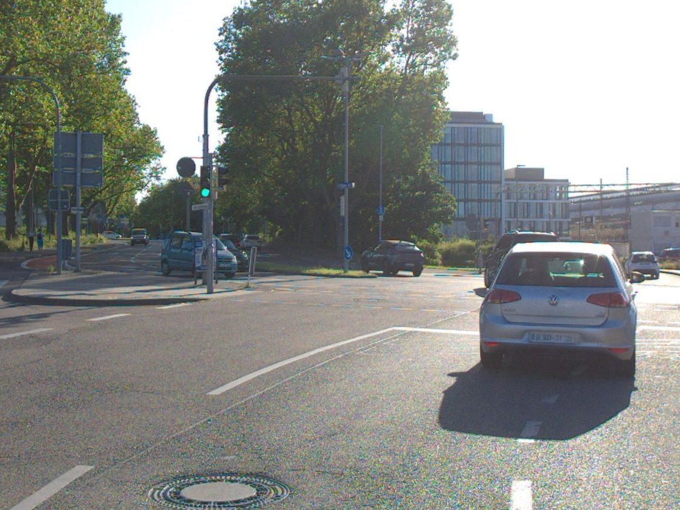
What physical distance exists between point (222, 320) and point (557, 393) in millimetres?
8226

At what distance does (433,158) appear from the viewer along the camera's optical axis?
6997cm

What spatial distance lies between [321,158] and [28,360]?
6059 cm

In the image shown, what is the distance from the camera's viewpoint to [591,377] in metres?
10.6

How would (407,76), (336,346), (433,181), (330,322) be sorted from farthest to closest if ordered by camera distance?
(433,181) → (407,76) → (330,322) → (336,346)

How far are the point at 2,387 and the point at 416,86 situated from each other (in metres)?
62.7

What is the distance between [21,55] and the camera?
166 feet

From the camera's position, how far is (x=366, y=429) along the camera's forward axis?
754cm

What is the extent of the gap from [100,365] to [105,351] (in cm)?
132

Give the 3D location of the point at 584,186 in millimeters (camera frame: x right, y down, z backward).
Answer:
(15932, -4286, -63578)

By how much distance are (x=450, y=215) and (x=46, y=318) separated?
180ft

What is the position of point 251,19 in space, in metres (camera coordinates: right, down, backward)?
(-5.71, -14.43, -61.19)

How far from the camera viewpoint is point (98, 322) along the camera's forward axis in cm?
1617

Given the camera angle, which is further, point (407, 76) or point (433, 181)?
point (433, 181)

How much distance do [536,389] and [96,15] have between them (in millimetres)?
62556

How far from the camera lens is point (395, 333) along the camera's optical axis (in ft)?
48.4

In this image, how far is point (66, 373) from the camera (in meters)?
10.2

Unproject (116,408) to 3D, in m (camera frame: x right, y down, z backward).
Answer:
(-1.91, 1.26, -8.20)

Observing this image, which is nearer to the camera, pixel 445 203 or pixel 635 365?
pixel 635 365

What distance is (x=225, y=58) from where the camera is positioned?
245ft

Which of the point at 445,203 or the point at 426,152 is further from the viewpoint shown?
the point at 445,203

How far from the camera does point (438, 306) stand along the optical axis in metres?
20.8

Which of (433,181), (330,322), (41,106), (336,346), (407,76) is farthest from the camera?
(433,181)
